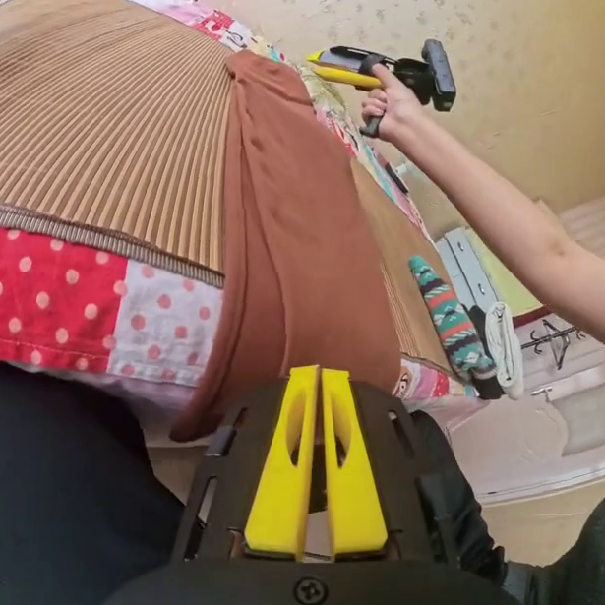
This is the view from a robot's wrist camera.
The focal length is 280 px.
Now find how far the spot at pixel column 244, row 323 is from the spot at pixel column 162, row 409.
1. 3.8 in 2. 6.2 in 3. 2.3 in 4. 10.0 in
1.
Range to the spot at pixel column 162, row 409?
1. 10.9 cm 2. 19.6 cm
2.
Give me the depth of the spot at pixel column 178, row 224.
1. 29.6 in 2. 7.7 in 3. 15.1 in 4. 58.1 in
2.
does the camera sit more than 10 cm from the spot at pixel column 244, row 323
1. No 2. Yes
2.
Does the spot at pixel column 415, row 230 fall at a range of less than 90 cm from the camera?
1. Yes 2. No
2.
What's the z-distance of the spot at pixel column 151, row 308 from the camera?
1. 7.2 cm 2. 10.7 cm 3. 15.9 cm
3.
